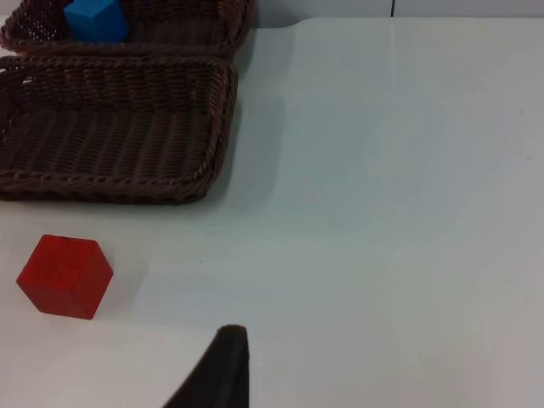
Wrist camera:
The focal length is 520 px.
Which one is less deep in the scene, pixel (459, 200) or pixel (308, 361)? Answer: pixel (308, 361)
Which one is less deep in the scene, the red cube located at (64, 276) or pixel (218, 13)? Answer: the red cube located at (64, 276)
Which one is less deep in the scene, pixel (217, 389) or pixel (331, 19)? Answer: pixel (217, 389)
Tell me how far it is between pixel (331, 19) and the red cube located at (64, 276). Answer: 0.506 metres
